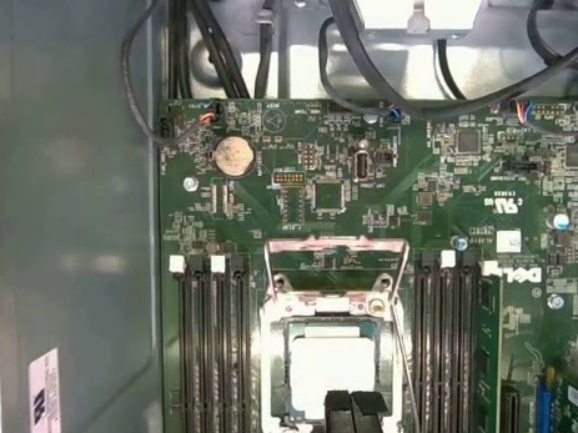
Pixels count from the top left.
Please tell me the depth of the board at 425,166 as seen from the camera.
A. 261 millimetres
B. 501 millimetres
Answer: A. 261 millimetres
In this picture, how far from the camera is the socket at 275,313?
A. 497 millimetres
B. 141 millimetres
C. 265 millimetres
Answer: C. 265 millimetres
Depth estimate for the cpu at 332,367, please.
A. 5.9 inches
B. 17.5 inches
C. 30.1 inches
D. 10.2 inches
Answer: D. 10.2 inches
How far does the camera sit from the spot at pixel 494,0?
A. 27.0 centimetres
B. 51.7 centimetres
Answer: A. 27.0 centimetres
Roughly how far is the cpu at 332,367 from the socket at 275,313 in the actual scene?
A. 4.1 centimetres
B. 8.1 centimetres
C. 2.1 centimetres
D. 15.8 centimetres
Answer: A. 4.1 centimetres
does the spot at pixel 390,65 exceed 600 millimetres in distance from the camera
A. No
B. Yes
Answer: A. No
